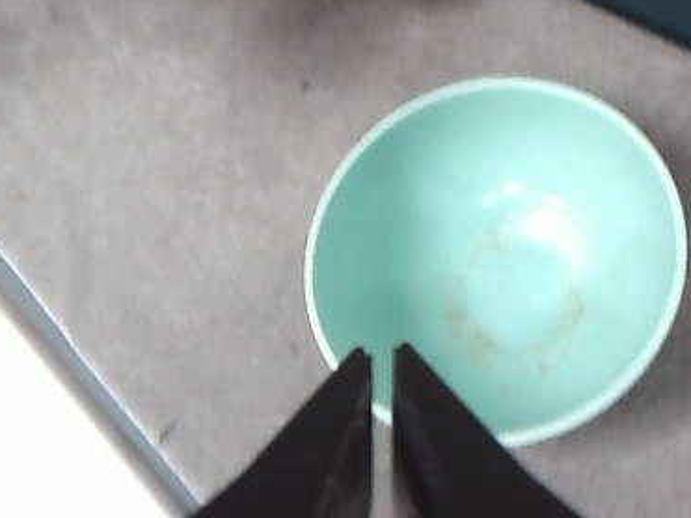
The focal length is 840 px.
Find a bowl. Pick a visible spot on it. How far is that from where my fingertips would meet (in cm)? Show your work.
Where the fingertips would meet: pixel (384, 374), depth ≈ 12.3 cm
Bowl: pixel (498, 230), depth ≈ 31.3 cm
Ahead = object depth − fingertip depth = 31.3 − 12.3 = 19.0 cm
Right of the fingertips ≈ 4.4 cm
Down from the fingertips ≈ -0.8 cm
Total distance = √(ahead² + right² + down²) = √(19.0² + 4.4² + (-0.8)²) = 19.5 cm
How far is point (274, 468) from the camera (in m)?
0.086
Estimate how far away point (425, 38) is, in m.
0.371
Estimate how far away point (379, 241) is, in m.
0.299
